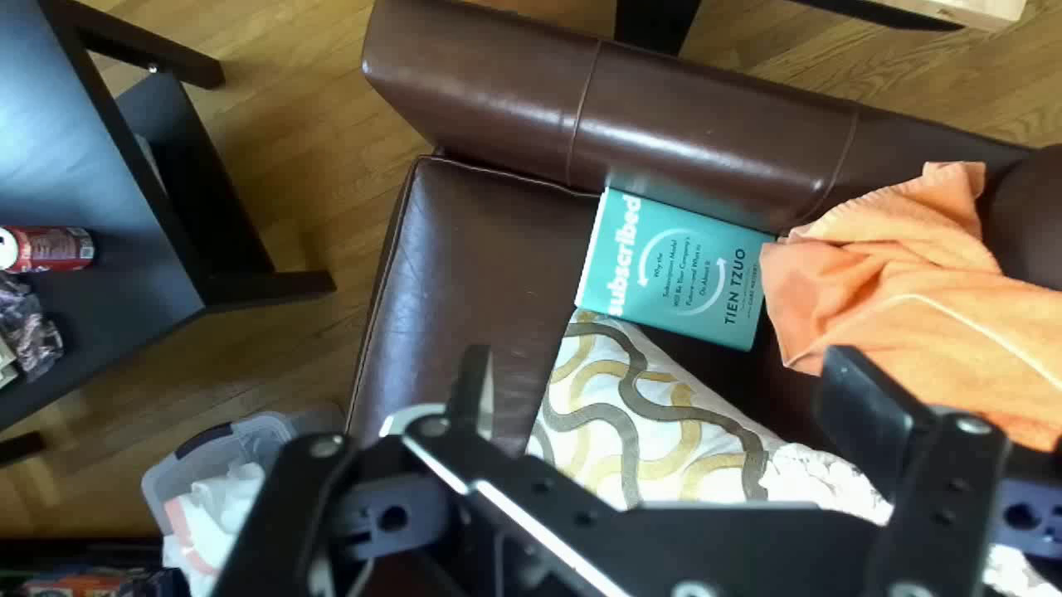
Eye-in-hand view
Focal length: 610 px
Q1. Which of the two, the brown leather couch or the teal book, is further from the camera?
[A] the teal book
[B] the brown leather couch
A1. A

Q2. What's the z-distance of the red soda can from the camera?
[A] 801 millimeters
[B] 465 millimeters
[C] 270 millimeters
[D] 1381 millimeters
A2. A

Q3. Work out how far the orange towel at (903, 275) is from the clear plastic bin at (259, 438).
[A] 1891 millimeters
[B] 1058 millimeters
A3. B

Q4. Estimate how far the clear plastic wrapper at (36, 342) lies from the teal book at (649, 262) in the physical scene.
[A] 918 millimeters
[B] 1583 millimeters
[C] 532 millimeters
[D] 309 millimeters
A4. A

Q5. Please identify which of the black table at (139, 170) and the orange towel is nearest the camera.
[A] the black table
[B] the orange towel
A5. B

